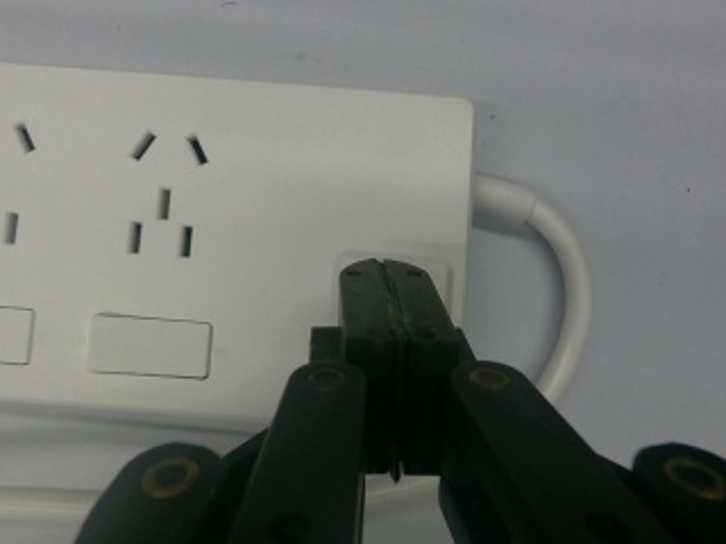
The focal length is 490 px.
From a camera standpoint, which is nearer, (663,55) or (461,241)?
(461,241)

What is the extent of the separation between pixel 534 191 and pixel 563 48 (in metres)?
0.051

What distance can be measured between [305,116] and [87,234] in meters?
0.061

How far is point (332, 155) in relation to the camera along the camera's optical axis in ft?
0.402

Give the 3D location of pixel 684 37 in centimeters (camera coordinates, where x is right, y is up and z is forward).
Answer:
(9.9, 7.3, 15.7)

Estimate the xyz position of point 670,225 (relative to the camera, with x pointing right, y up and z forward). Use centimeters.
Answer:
(9.2, 1.4, 15.2)

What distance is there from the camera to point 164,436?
138mm

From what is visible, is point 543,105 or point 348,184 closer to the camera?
point 348,184

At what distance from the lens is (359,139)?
0.123m

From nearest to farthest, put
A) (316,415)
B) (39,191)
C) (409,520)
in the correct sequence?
(316,415) → (39,191) → (409,520)

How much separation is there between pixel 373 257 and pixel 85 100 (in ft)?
0.270

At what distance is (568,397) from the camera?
0.479ft

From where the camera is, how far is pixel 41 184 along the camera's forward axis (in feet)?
0.385

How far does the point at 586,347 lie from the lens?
0.147 meters

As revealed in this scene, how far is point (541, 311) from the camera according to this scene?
0.147 metres

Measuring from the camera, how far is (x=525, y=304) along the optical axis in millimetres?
147

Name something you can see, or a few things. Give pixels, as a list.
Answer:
- small square switch [436, 279]
